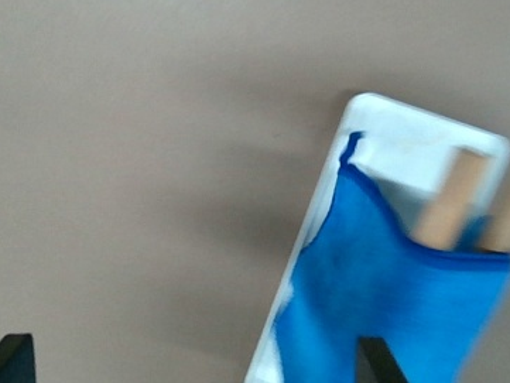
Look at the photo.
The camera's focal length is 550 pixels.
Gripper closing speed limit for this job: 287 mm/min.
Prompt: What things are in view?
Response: White tray, blue material, light brown pieces, dark gripper tips

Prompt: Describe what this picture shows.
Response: A white tray-like object partly covered by blue material, with light brown pieces at its right side, sits on a plain greyish-beige surface, and dark gripper tips show at the bottom edge.

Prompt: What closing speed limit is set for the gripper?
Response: 287 mm/min

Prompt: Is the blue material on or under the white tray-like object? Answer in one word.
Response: On

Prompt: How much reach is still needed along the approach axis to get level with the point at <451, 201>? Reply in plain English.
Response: The forward offset of the point at <451, 201> from the gripper's fingertips along the gripper's pointing direction is 7.6 cm.

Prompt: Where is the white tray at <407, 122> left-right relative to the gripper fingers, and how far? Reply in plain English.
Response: The sideways correction needed to align the end effector with the white tray at <407, 122> is 12.8 cm right.

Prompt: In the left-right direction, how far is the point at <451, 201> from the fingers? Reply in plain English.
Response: Compared with the fingertips, the point at <451, 201> sits off to the side by 10.7 cm right.

